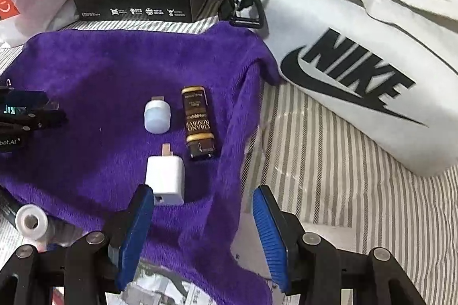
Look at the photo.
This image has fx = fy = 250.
Would swinging the camera right bring the white NIKE bag at (379, 48) closer to the middle of the image?
yes
Suppose a fan blew on the purple towel at (118, 80) from the side that faces the centre of the picture. Which way would it get pushed, right or left?
left
